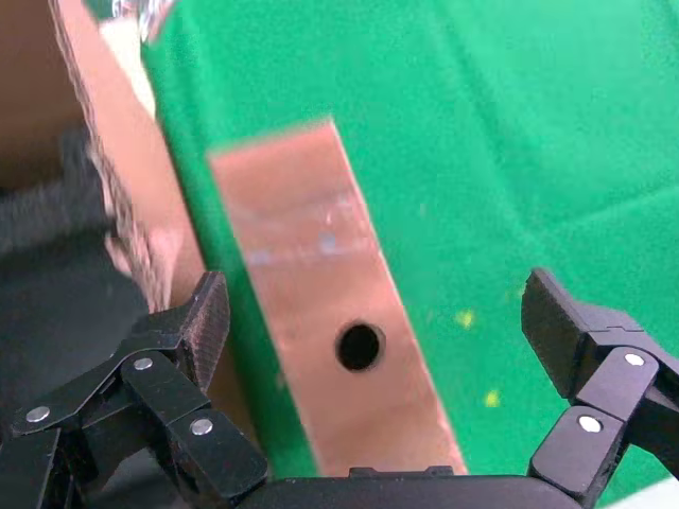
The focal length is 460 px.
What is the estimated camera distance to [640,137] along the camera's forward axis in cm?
47.1

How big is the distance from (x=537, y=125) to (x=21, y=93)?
436 mm

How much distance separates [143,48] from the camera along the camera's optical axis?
41.3 centimetres

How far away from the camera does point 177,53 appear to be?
41.6cm

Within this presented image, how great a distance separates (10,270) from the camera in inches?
15.02

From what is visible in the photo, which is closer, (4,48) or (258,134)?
(4,48)

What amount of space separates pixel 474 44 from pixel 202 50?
0.261m

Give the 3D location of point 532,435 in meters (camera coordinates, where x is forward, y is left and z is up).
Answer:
(0.435, -0.184, -0.173)

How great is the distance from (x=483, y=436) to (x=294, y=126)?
339 mm

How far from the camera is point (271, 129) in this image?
422 mm

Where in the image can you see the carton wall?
(122, 159)

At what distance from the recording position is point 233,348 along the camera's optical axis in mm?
409

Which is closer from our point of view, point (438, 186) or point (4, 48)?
point (4, 48)

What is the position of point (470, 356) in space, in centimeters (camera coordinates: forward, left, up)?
(43.4, -12.4, -9.7)

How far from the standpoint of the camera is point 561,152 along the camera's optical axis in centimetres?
45.8

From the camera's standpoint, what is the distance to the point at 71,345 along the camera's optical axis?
42.6 centimetres

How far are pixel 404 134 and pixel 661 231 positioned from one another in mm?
284
